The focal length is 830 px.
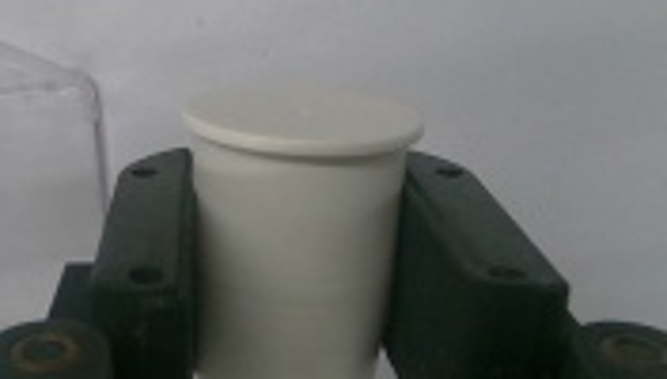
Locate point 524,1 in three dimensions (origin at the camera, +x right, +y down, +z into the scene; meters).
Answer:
(0.037, -0.038, 0.172)

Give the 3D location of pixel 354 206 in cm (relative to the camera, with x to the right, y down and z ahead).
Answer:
(0.2, 0.2, 9.0)

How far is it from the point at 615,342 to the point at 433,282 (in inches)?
0.67

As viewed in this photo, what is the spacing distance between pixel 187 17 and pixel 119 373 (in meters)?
0.12

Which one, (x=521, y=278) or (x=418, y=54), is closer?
(x=521, y=278)

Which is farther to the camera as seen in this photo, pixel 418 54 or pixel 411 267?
pixel 418 54

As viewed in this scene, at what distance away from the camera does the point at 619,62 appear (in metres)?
0.17

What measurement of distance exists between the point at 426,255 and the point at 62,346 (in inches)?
1.50

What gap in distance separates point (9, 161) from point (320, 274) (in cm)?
12.1

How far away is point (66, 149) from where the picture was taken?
0.18 metres

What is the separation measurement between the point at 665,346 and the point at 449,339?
0.059 ft

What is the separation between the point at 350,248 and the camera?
0.09 m

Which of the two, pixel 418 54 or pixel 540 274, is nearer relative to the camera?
pixel 540 274

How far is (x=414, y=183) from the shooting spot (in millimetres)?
96

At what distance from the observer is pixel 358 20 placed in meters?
0.18

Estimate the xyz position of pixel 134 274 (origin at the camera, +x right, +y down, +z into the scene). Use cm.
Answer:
(-1.9, 0.8, 7.5)

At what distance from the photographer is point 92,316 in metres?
0.07

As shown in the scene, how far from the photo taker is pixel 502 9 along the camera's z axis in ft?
0.56

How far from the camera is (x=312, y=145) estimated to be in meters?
0.09

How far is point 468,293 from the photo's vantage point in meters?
0.08
